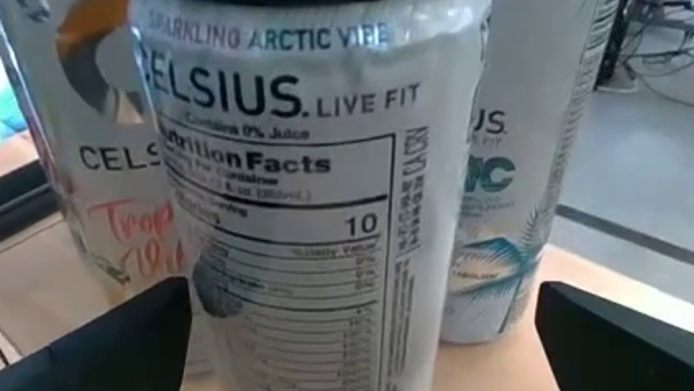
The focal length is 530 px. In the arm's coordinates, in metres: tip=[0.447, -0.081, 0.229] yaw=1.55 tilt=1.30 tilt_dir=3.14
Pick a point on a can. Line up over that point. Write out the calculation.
Can: at (309, 193)
Going straight down, the gripper lands at: (378, 298)
Gap right in the image ≈ -0.011 m
Gap up in the image ≈ -0.016 m (measured parallel to the ground, though from here the point appears above the landing spot)
Image right, in the arm's axes = (cos(yaw), sin(yaw)) = (cos(1.55), sin(1.55)) = (0.021, 1.000)
Image up, in the arm's axes = (-sin(yaw), cos(yaw)) = (-1.000, 0.021)
Move = gap right × image right + gap up × image up = -0.011 × (0.021, 1.000) + (-0.016) × (-1.000, 0.021) = (0.016, -0.011) m
Target = tip + move = (0.447, -0.081) + (0.016, -0.011) = (0.463, -0.092) m
Length of the move = √(0.016² + (-0.011)²) = 0.019 m
Lined up before the move (within 0.02 m)? 0.019 < 0.02, so yes
